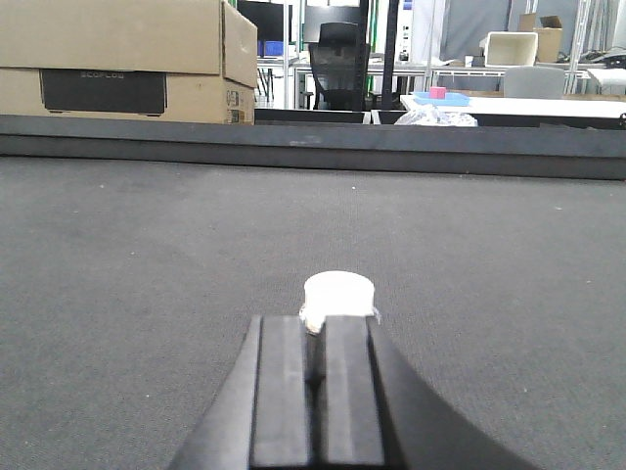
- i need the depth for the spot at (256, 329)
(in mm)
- Roughly 103 mm.
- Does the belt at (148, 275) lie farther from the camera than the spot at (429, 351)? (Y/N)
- Y.
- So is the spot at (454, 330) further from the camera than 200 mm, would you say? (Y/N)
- Y.
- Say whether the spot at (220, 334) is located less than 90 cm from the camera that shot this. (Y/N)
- Y.
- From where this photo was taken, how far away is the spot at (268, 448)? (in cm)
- The spot at (268, 448) sits about 7 cm away.
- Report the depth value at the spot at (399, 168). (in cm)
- Roughly 91 cm from the viewpoint.
